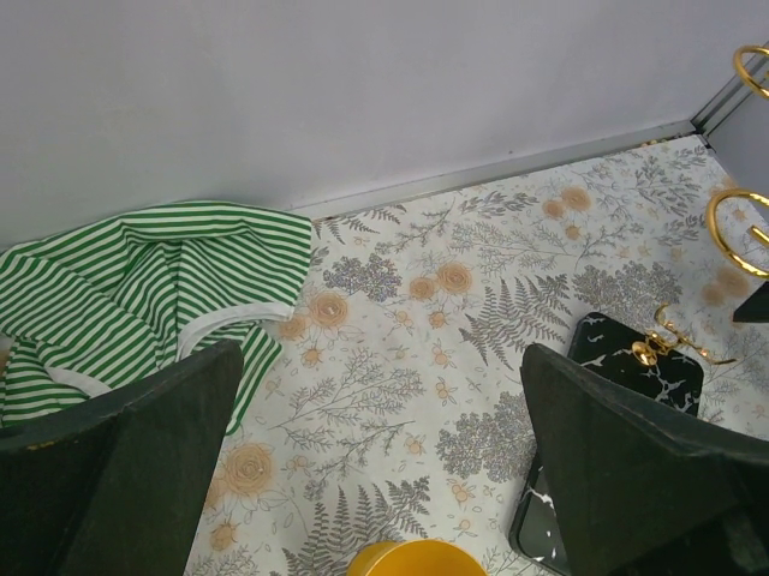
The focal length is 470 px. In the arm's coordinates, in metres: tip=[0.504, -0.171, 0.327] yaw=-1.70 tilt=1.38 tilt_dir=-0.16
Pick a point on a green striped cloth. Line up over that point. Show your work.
Green striped cloth: at (113, 299)
Going straight down, the gripper lands at: (327, 478)
Offset right in the image ≈ -0.214 m
Offset up in the image ≈ 0.155 m
Image right, in the arm's axes = (cos(yaw), sin(yaw)) = (cos(-1.70), sin(-1.70)) = (-0.129, -0.992)
Image up, in the arm's axes = (-sin(yaw), cos(yaw)) = (0.992, -0.129)
Move = offset right × image right + offset up × image up = -0.214 × (-0.129, -0.992) + 0.155 × (0.992, -0.129) = (0.181, 0.192) m
Target = tip + move = (0.504, -0.171) + (0.181, 0.192) = (0.685, 0.021) m
Length of the move = √(0.181² + 0.192²) = 0.264 m
Already lined up (within 0.02 m)? 0.264 ≥ 0.02, so no
